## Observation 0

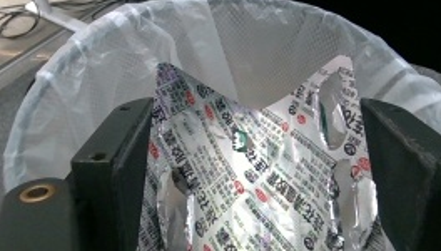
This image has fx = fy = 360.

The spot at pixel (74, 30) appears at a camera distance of 176.8cm.
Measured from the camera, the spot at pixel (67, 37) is 176.2cm away.
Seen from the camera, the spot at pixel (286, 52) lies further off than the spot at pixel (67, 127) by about 5.5cm.
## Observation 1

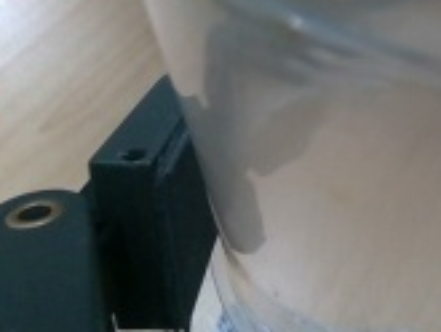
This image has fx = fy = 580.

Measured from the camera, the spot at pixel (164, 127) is 8.9cm away.
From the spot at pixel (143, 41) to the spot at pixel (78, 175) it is 8.2cm.
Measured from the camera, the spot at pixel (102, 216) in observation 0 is 7.8cm away.
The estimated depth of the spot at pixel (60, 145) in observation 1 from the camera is 30.3cm.
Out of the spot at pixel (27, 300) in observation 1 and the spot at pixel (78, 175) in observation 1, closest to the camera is the spot at pixel (27, 300) in observation 1.
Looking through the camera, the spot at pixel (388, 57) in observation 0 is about 22.0cm away.
